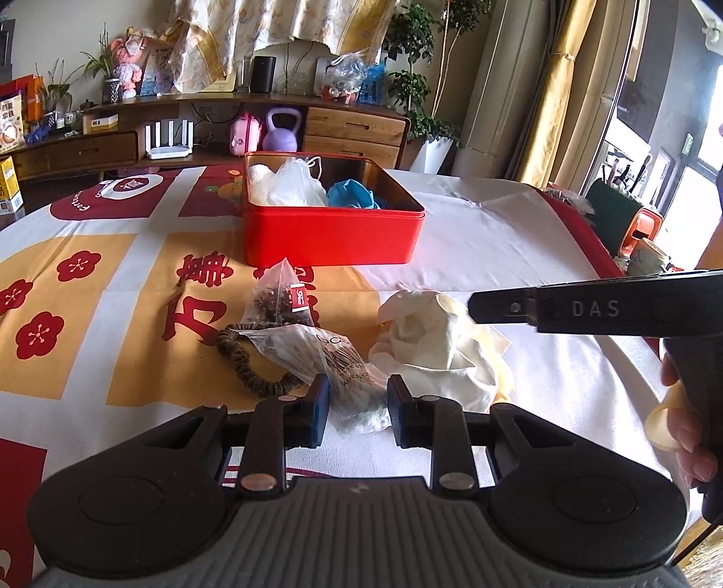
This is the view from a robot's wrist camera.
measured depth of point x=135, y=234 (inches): 12.2
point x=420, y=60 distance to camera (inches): 56.7
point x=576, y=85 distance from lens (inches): 47.7
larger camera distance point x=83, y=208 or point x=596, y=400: point x=83, y=208
